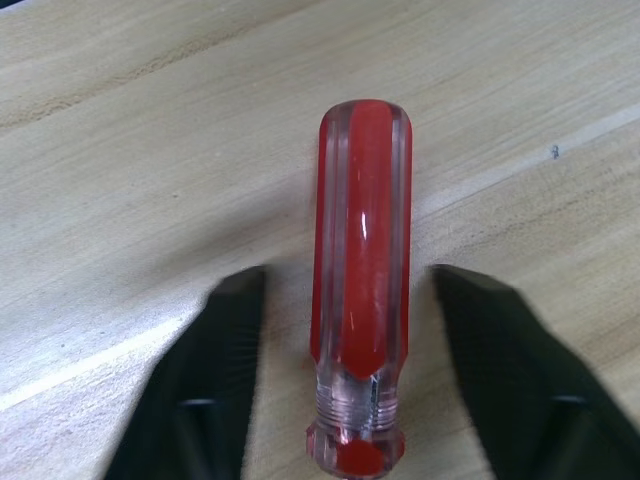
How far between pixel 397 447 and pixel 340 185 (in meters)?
0.062

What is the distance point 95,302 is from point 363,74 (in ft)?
0.321

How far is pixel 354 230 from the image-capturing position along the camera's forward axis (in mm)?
89

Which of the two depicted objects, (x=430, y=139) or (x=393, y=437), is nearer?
(x=393, y=437)

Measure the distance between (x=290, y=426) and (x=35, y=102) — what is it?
115mm

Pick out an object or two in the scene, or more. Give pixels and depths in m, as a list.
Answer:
- handle (361, 229): 0.089 m

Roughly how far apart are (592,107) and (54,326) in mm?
163

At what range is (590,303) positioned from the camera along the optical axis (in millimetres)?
108

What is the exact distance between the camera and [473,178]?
11.0 cm

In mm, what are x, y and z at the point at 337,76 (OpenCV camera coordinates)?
(5, -47, 112)

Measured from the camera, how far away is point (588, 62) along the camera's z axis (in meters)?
0.113

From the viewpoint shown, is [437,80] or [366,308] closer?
[366,308]

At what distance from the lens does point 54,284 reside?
108 mm

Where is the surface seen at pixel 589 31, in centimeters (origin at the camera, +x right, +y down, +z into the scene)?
(7.8, -6.1, 11.3)

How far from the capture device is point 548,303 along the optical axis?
108 mm

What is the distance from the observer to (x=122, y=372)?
107mm

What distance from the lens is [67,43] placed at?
0.112 meters
